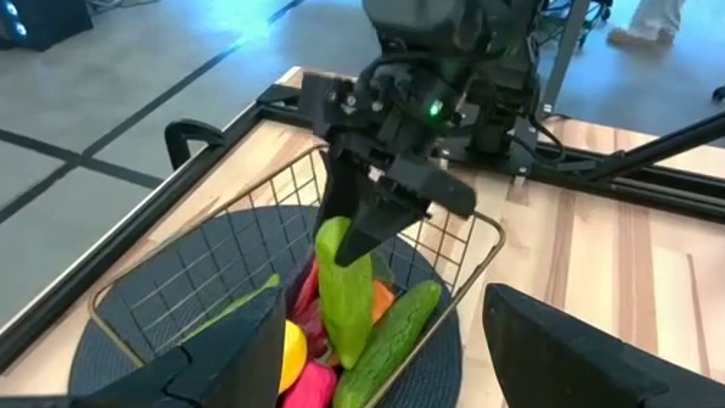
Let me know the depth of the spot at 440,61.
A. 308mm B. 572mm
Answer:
A. 308mm
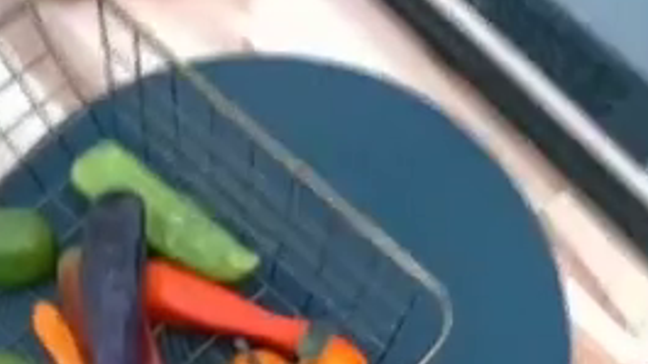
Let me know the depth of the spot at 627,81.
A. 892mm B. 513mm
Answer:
A. 892mm
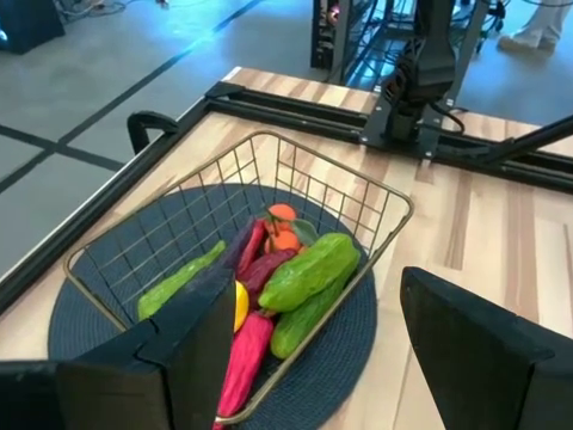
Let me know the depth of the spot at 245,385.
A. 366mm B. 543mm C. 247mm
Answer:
A. 366mm
